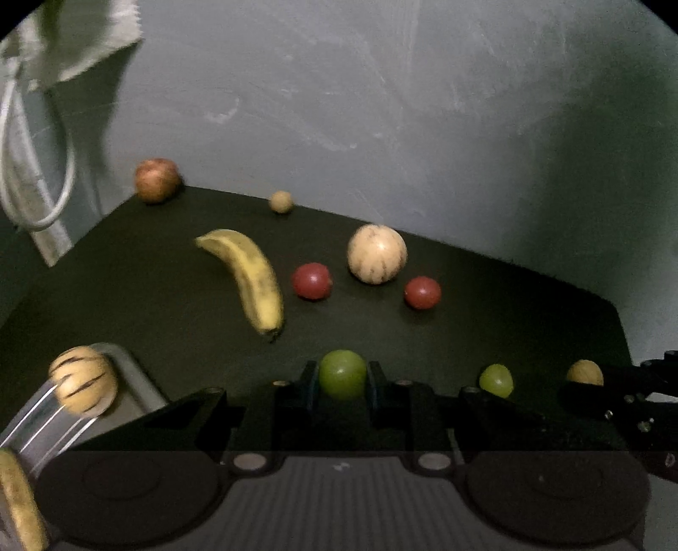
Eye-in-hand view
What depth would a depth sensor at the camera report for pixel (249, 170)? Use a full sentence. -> The distance from the camera to pixel (249, 170) is 357 mm.
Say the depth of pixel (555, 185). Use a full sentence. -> Relative to the camera, pixel (555, 185) sits at a depth of 253 mm.
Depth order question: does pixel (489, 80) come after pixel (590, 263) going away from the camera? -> Nope
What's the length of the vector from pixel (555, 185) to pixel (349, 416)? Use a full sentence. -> The real-world distance between pixel (555, 185) and pixel (349, 416) is approximately 293 mm.
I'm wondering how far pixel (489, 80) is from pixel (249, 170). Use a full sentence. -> Going straight from pixel (249, 170) to pixel (489, 80) covers 290 mm.
